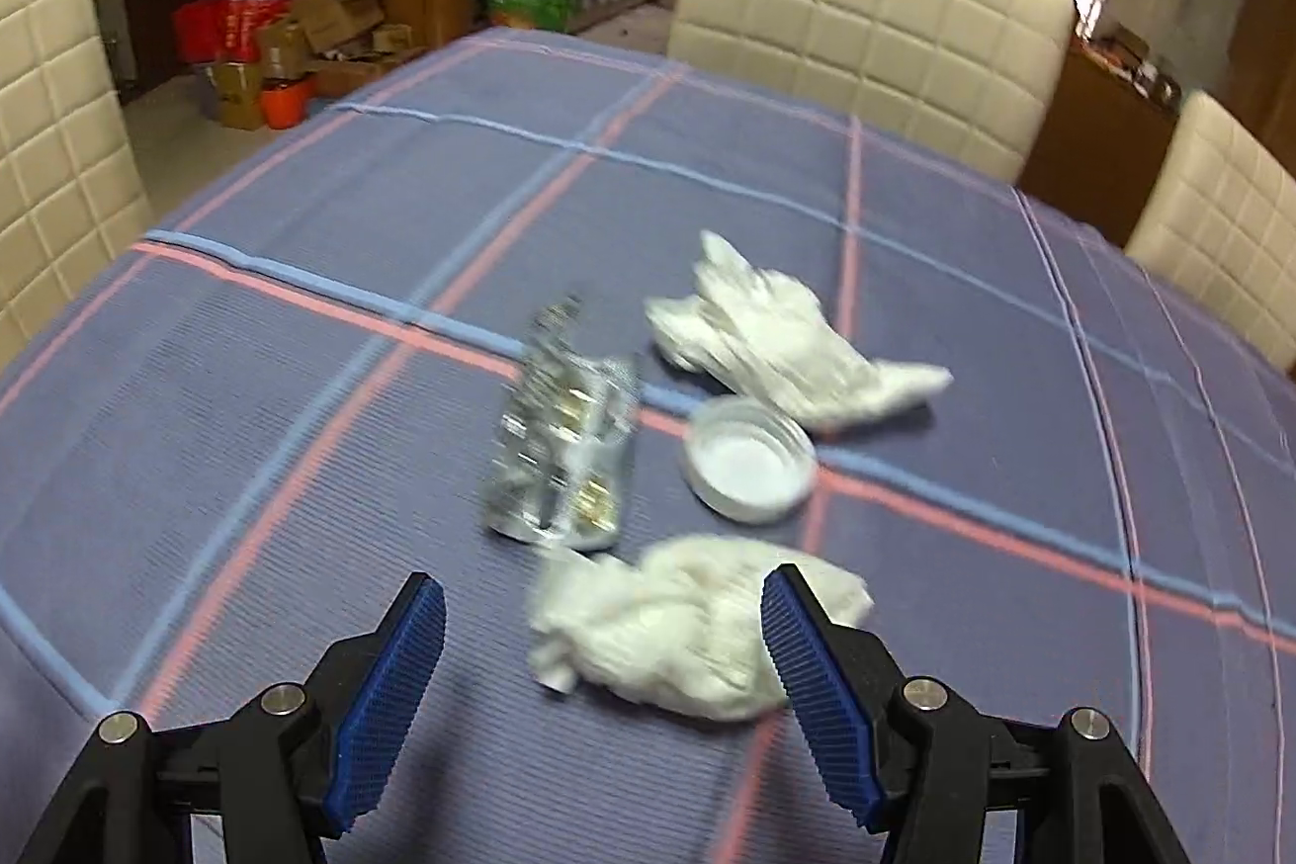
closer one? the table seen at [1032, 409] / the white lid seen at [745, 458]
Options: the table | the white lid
the white lid
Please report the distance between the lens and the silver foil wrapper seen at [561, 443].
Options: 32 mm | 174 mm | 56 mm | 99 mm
174 mm
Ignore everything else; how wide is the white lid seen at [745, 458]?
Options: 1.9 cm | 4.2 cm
4.2 cm
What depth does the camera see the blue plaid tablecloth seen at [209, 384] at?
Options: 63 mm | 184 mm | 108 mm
184 mm
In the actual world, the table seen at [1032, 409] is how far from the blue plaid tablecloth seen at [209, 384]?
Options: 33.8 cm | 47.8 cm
33.8 cm
